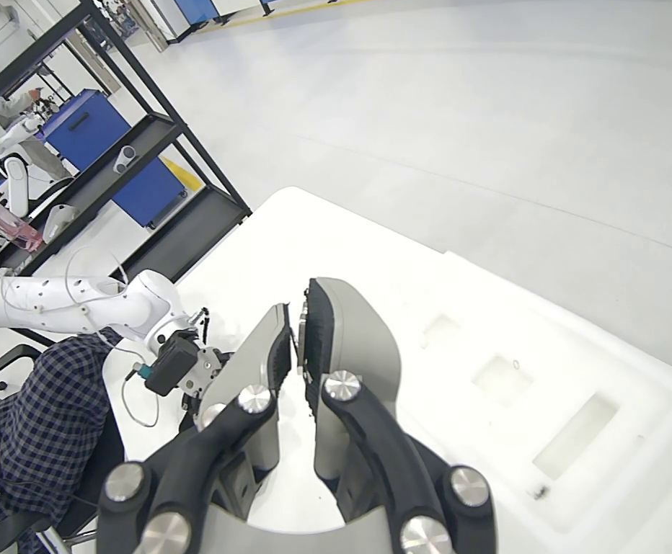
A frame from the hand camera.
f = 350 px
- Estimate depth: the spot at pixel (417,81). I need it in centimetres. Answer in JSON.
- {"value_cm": 204.6}
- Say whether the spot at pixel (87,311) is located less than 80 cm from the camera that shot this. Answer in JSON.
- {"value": true}
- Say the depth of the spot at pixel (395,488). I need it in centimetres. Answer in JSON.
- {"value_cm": 6.3}
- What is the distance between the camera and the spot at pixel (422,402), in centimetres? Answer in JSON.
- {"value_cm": 39.8}
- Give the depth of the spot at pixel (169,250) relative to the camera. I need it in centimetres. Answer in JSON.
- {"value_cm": 130.4}
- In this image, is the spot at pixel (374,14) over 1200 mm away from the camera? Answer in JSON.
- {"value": true}
